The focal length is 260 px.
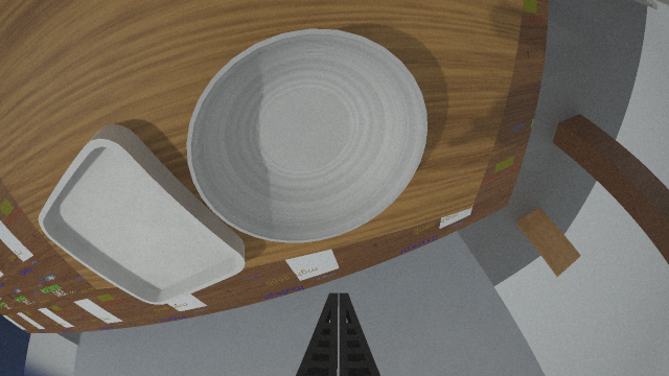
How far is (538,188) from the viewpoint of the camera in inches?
81.86

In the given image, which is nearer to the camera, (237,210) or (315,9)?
(315,9)

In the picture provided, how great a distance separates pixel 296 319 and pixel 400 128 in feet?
1.852

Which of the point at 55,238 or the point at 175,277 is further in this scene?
the point at 175,277

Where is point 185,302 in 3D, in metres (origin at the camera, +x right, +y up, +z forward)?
(-0.236, -0.181, 0.334)

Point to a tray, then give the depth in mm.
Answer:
(138, 221), 215 mm

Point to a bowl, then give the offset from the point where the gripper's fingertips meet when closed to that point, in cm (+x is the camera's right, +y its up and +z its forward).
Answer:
(306,136), offset (-2.5, 9.7, 9.2)

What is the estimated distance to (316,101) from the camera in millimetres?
194

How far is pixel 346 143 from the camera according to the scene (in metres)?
0.226

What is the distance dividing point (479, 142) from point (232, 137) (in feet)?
0.886

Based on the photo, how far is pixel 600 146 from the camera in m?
1.224

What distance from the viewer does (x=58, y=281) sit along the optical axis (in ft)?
0.765

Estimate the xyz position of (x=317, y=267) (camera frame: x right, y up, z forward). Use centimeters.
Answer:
(-2.4, -11.2, 34.9)

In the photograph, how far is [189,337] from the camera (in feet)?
1.902

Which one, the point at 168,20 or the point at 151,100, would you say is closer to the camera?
the point at 168,20

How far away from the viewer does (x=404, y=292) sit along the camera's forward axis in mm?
585

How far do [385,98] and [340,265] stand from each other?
0.828 ft

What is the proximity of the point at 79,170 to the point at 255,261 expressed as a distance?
0.231 metres

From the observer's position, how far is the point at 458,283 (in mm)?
563
